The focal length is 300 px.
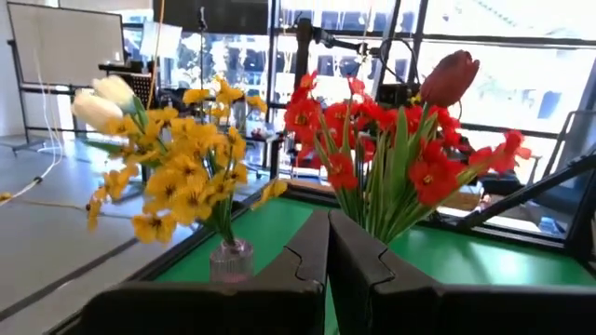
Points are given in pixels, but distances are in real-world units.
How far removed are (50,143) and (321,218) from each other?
497.9 cm

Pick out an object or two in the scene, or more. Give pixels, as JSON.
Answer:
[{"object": "dark pink bud", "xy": [452, 74]}]

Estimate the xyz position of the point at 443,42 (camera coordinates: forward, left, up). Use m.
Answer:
(3.304, -1.579, 1.416)

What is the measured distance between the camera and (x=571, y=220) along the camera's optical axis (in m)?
0.646

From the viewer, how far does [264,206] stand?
0.781 m

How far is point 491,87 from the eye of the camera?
3.271 metres

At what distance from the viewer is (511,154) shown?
0.863ft

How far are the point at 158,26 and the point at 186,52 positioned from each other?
0.432 metres

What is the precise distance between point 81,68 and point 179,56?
1.076 m

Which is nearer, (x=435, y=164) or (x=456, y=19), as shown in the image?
(x=435, y=164)

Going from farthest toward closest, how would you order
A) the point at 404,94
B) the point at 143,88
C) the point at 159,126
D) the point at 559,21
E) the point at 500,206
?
the point at 559,21 → the point at 143,88 → the point at 500,206 → the point at 404,94 → the point at 159,126

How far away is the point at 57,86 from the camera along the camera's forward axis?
3518 mm

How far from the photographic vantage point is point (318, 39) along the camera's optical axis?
45.51 inches

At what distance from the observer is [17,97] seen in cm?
367.8

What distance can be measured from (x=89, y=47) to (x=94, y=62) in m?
0.161

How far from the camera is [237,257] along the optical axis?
41.8 centimetres

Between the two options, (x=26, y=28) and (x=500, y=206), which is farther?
(x=26, y=28)

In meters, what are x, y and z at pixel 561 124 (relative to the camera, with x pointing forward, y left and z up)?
(3.106, -2.711, 0.482)
